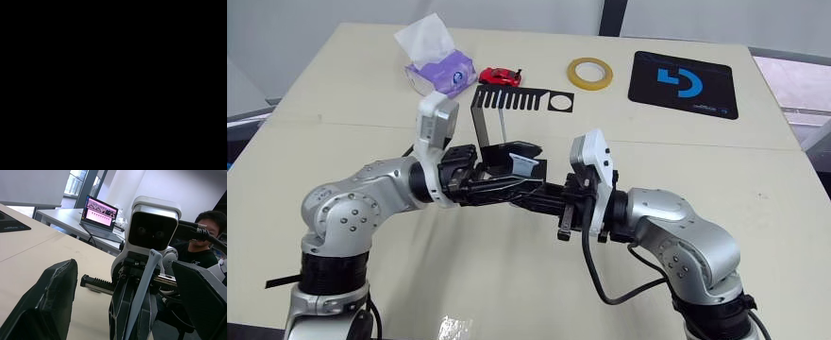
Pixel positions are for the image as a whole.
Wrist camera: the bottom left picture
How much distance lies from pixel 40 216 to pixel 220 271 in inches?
43.15

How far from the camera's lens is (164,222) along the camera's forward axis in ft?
0.382

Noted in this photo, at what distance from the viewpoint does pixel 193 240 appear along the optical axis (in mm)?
134

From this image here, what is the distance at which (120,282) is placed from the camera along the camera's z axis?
120 millimetres

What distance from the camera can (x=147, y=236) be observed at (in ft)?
0.420

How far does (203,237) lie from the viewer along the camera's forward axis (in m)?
0.131

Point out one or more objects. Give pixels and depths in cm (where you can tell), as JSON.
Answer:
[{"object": "person", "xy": [202, 241]}, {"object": "open laptop", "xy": [99, 214], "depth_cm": 124.4}]

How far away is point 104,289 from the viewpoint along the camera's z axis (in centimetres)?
15.4

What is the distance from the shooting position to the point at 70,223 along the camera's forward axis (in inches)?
40.71

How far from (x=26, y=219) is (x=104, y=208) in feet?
2.483

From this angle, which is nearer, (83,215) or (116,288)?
(116,288)

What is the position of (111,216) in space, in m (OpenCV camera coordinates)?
(-0.014, -0.369, 1.317)

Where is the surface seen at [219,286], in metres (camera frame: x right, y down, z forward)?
(0.048, 0.014, 0.062)

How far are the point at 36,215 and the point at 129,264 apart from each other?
1120 millimetres

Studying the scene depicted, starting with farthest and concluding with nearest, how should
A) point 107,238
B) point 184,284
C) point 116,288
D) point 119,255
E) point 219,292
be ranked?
point 107,238
point 119,255
point 116,288
point 184,284
point 219,292

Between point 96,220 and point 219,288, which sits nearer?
point 219,288

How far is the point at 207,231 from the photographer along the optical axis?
5.17 inches

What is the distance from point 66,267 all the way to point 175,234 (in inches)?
4.06
